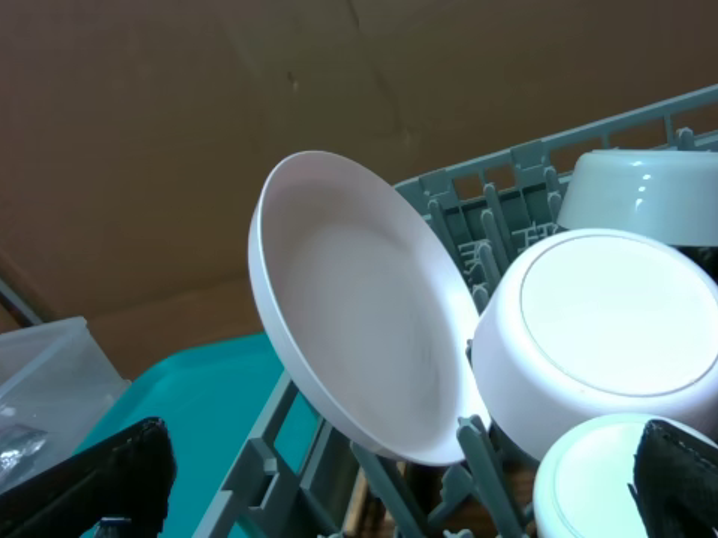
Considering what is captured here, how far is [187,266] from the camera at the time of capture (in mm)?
796

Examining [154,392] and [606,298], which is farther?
[154,392]

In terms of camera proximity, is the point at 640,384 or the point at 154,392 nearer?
the point at 640,384

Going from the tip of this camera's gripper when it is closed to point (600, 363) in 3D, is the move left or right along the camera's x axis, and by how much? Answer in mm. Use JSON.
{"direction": "right", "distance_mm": 83}

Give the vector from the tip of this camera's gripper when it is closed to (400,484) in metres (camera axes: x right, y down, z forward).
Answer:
(0.011, 0.069, 0.137)

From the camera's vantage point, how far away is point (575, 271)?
0.205 metres

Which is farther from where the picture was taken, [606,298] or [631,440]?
[606,298]

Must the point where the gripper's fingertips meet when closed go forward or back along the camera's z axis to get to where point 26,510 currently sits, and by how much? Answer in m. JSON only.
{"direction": "back", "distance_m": 0.029}

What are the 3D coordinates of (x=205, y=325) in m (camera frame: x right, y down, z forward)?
(-0.201, 0.074, 0.663)

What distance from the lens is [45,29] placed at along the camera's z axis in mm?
640

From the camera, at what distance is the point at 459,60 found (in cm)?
51.8

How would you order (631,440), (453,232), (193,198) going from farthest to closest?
(193,198)
(453,232)
(631,440)

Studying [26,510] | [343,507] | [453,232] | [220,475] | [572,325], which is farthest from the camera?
[453,232]

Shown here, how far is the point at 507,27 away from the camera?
19.23 inches

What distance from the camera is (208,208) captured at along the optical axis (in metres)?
0.721

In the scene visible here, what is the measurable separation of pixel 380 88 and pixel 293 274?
0.391 meters

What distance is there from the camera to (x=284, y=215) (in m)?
0.242

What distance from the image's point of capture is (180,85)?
0.627 meters

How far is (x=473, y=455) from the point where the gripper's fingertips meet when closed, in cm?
12.0

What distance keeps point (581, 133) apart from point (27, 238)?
891mm

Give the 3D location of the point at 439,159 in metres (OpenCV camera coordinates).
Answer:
(0.098, -0.134, 0.586)

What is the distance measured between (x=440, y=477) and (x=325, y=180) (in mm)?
187

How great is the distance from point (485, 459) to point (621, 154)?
7.16 inches

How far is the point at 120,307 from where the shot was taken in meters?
0.901

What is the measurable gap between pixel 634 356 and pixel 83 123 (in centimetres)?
75.3

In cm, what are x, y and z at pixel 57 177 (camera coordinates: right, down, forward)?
(-45.3, -13.9, 77.3)
